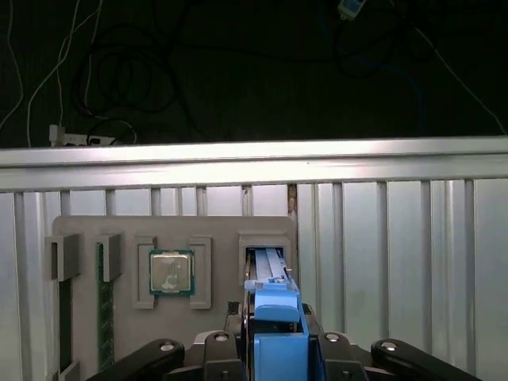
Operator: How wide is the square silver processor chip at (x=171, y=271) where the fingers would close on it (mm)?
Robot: Around 36 mm.
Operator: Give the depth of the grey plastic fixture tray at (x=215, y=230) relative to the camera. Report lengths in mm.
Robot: Around 267 mm.
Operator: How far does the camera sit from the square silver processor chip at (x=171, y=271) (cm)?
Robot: Around 25.5 cm.
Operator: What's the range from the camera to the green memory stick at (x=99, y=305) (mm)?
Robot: Around 251 mm.
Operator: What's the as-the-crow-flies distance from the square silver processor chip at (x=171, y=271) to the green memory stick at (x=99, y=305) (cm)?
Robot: Around 6.4 cm.
